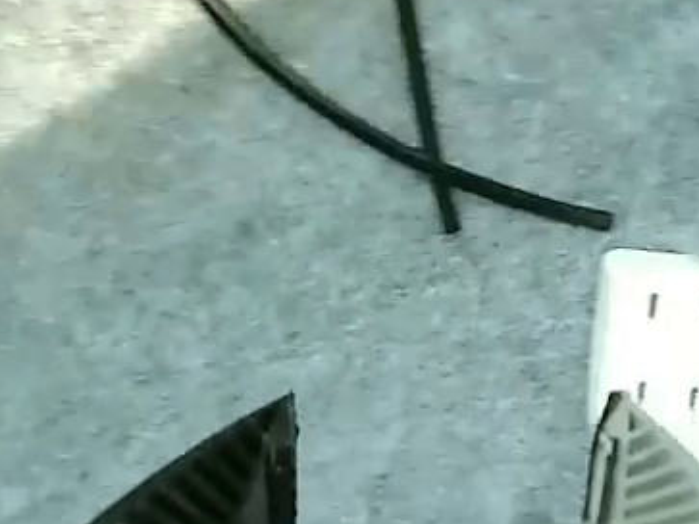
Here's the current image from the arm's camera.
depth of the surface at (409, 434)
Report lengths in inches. Approximately 9 inches.
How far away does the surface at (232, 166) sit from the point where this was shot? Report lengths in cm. 22 centimeters or so.
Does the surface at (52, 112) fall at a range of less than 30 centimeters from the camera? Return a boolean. True
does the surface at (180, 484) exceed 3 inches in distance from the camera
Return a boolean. True
